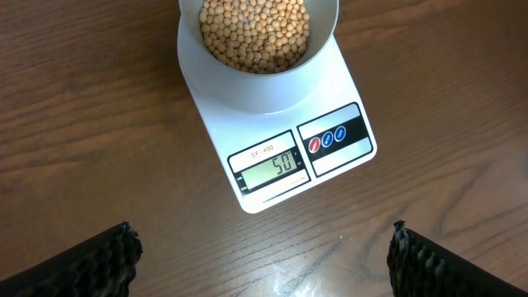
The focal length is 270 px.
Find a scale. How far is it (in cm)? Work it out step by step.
Position in the image: (289, 128)
Endpoints: (200, 114), (341, 56)
Apparent size = √((341 - 200)² + (114 - 56)²) = 152 px
True size ≈ 15.0 cm
Distance = focal length × true size / apparent size = 270 × 15.0 / 152 = 26.6 cm
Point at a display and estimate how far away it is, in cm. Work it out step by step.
Position in the image: (279, 165)
Endpoints: (245, 180), (293, 159)
Apparent size = √((293 - 245)² + (180 - 159)²) = 52 px
True size ≈ 5.1 cm
Distance = focal length × true size / apparent size = 270 × 5.1 / 52 = 26.5 cm
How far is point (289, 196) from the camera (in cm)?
26.4
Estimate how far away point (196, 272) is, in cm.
26.3
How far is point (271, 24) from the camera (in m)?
0.230
